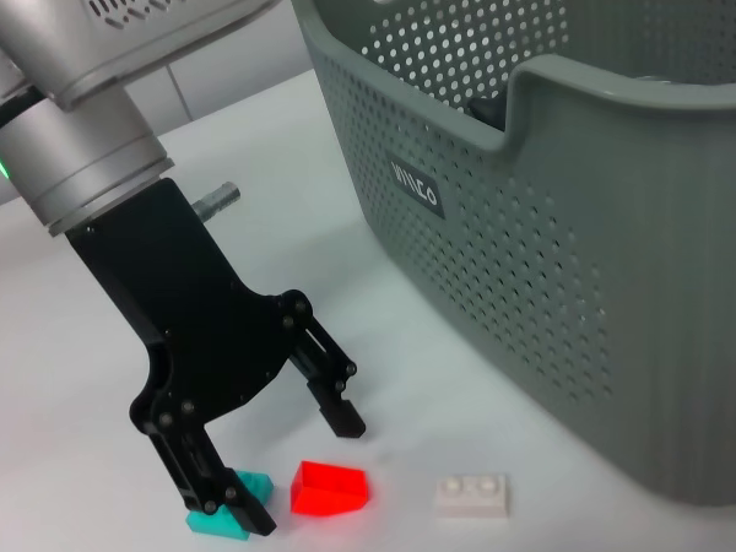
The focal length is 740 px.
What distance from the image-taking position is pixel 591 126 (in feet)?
0.70

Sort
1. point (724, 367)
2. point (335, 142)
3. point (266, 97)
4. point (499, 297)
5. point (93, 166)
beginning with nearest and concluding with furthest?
1. point (724, 367)
2. point (93, 166)
3. point (499, 297)
4. point (335, 142)
5. point (266, 97)

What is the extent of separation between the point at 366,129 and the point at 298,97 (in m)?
0.37

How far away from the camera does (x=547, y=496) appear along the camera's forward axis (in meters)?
0.33

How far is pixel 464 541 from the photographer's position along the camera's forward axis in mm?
323

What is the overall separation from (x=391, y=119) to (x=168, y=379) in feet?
0.50

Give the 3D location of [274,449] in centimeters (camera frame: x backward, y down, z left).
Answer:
(-39.3, 9.2, 4.9)

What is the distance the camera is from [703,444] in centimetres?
26.6

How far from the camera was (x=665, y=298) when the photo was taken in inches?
9.06

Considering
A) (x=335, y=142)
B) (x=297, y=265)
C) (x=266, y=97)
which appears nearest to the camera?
(x=297, y=265)

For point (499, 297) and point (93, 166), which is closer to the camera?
point (93, 166)

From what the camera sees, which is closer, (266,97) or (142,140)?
(142,140)

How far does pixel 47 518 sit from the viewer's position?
39.9 cm

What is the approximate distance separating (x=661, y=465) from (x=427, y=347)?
0.16m

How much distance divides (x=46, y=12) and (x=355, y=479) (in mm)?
232

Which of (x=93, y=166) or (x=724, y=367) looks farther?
(x=93, y=166)

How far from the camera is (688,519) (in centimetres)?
30.4

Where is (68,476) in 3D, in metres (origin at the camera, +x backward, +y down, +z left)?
(-0.419, 0.112, 0.167)

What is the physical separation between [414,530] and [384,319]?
14.4 cm

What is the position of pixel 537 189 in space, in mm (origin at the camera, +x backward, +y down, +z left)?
(-259, -30, -59)

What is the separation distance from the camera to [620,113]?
0.20 meters

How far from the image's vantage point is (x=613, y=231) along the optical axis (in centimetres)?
23.3

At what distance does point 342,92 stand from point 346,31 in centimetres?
10.0
